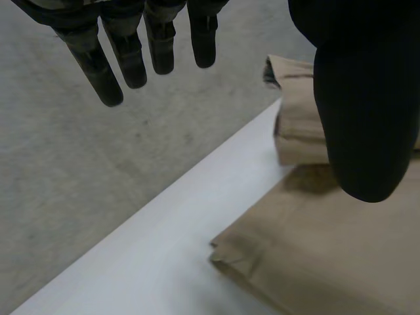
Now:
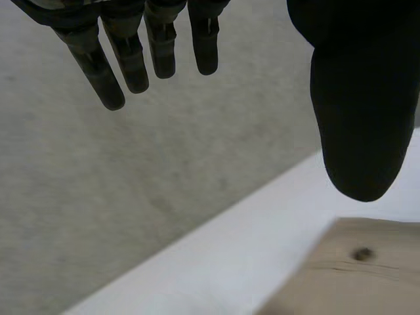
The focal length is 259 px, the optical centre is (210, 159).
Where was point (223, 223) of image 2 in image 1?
[193, 177]
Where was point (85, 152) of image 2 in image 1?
[35, 123]
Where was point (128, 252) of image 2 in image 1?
[102, 218]
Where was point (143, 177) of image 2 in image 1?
[104, 142]
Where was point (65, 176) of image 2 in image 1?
[18, 151]
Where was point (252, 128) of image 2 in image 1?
[212, 79]
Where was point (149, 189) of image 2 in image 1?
[113, 153]
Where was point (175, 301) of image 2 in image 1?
[151, 252]
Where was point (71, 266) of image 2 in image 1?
[43, 241]
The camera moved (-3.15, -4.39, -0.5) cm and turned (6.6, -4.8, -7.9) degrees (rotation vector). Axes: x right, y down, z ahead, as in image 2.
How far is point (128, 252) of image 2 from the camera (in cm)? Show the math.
Same point in image 1: (102, 218)
Lens distortion: small
Corrected for the turn = (102, 218) rotated by (-6.6, 4.8, 7.9) degrees = (115, 234)
Shift in y = 234 − 252 = -18 px
Pixels from centre = 234 − 159 = 75 px
Depth = (focal length × move down − pixels from centre × move ahead) / shift = (259 × (-4.39) − 75 × (-0.5)) / (-18) = (-1137.01 − (-37.5)) / (-18) = -1099.51 / (-18) = 61.1 cm
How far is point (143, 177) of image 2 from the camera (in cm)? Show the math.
Same point in image 1: (104, 142)
Lens distortion: small
Corrected for the turn = (104, 142) rotated by (-6.6, 4.8, 7.9) degrees = (130, 159)
Shift in y = 159 − 177 = -18 px
Pixels from centre = 159 − 159 = 0 px
Depth = (focal length × move down − pixels from centre × move ahead) / shift = (259 × (-4.39) − 0 × (-0.5)) / (-18) = (-1137.01 − 0) / (-18) = -1137.01 / (-18) = 63.2 cm
